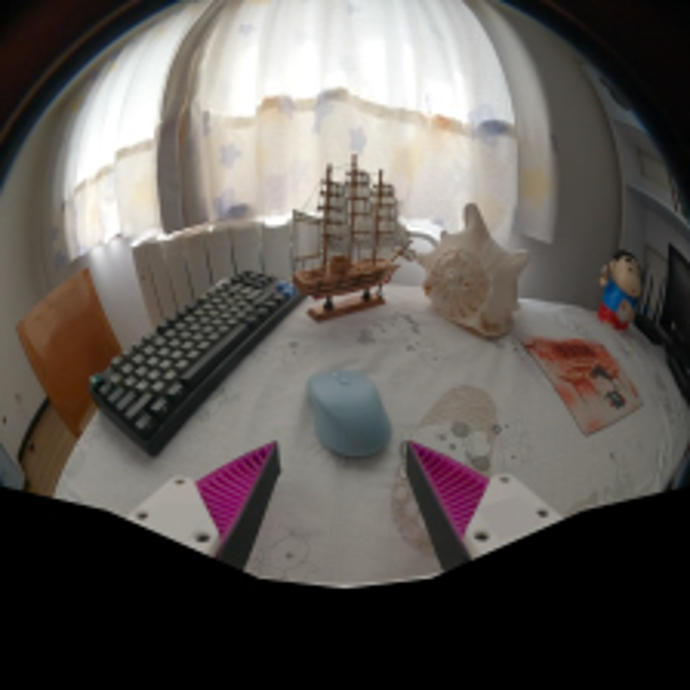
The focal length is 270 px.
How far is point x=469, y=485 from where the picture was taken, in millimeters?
Around 97 millimeters
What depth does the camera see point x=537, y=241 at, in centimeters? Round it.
Around 62 centimeters
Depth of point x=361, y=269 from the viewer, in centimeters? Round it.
Around 39 centimeters
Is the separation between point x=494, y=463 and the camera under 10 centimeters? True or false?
False
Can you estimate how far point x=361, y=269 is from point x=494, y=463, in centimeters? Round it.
Around 31 centimeters
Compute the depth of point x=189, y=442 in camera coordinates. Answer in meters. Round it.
Around 0.20 meters
